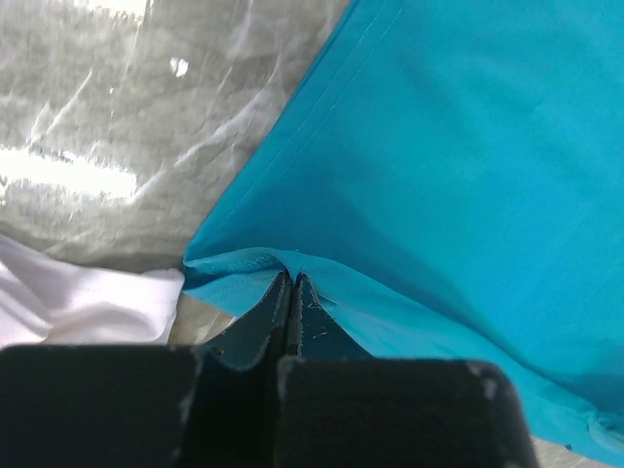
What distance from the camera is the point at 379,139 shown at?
0.648ft

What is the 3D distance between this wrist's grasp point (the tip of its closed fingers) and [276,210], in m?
0.062

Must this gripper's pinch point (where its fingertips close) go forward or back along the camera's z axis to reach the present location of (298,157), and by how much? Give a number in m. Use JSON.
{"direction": "forward", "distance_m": 0.043}

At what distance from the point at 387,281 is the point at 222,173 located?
121mm

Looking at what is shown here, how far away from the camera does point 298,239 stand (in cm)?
21.2

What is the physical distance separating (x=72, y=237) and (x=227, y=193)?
75 mm

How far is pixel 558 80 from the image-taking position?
0.206 m

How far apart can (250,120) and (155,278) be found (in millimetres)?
88

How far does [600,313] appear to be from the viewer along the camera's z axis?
0.296m

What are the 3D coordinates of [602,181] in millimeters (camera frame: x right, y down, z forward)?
(186, -35, 241)

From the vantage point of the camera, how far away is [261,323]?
0.094 metres

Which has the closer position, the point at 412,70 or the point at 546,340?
the point at 412,70

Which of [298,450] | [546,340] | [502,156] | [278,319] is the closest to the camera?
[298,450]

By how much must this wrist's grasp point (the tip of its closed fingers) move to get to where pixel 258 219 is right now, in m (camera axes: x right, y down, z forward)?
(-0.021, -0.026, 0.052)

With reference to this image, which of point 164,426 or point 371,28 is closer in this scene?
point 164,426

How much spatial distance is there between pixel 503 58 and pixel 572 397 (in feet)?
1.012

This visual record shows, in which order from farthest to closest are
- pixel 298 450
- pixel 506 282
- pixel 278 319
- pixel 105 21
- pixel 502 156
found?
pixel 506 282 > pixel 502 156 > pixel 105 21 > pixel 278 319 > pixel 298 450

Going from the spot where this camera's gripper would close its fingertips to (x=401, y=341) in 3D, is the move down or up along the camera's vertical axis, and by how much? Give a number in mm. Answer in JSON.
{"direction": "down", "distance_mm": 54}

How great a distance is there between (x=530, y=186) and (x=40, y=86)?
0.259 m

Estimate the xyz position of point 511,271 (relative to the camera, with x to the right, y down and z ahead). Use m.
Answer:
(0.140, 0.024, 0.264)

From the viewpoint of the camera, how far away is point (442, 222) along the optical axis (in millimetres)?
231

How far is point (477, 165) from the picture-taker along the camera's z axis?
0.219 meters

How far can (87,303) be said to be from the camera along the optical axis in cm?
17.7

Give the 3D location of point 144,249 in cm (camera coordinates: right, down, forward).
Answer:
(-8.3, 0.6, 19.1)

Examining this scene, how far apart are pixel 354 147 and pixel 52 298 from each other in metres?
0.161

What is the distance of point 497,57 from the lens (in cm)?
19.2

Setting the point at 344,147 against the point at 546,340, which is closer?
the point at 344,147
